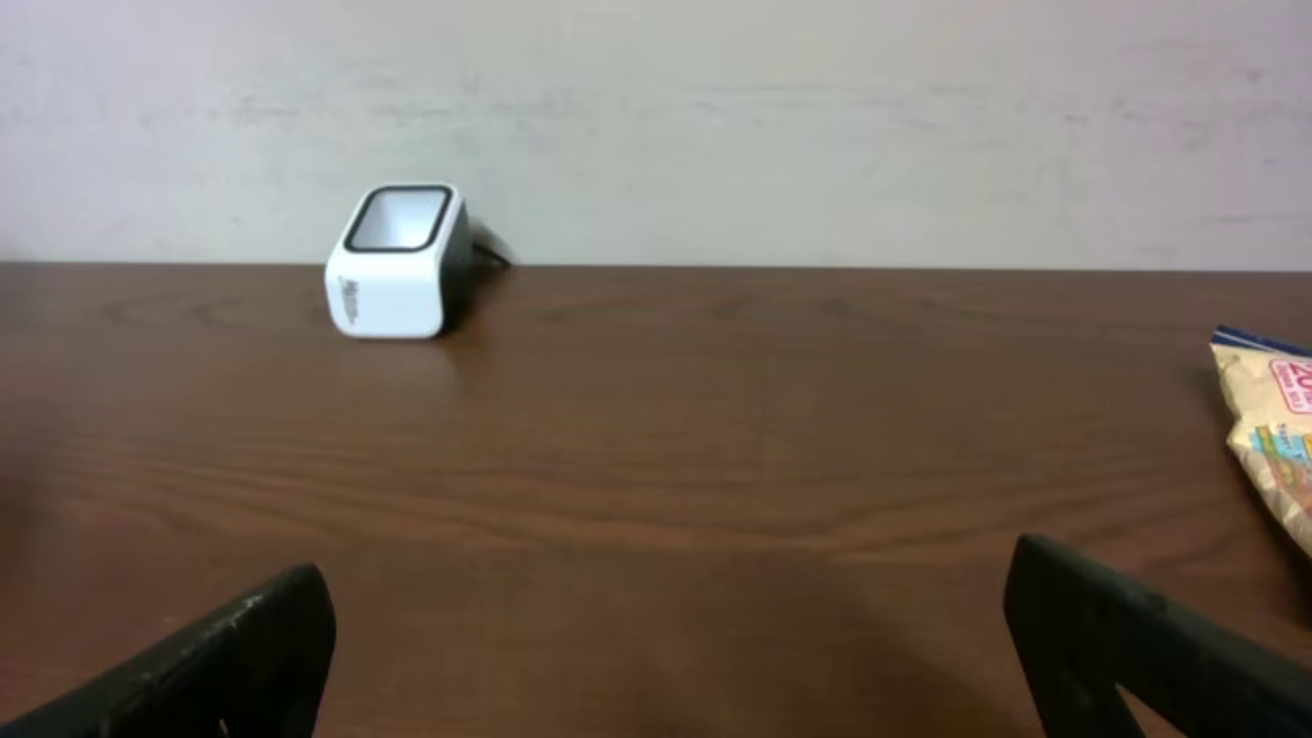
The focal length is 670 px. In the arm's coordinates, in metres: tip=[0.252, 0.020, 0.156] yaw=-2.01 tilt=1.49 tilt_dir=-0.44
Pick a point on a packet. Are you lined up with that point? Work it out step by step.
Packet: pixel (1263, 367)
Going straight down, the gripper lands: below the picture
Error right in the picture ≈ 0.345 m
Error up in the picture ≈ 0.264 m
Picture right, in the arm's axes = (cos(yaw), sin(yaw)) = (cos(-2.01), sin(-2.01)) = (-0.425, -0.905)
Picture up, in the arm's axes = (-sin(yaw), cos(yaw)) = (0.905, -0.425)
Move = error right · picture right + error up · picture up = 0.345 · (-0.425, -0.905) + 0.264 · (0.905, -0.425) = (0.092, -0.424) m
Target = tip + move = (0.252, 0.020) + (0.092, -0.424) = (0.344, -0.404) m
Distance to move = √(0.092² + (-0.424)²) = 0.434 m
Lined up (within 0.02 m)? 0.434 ≥ 0.02, so no
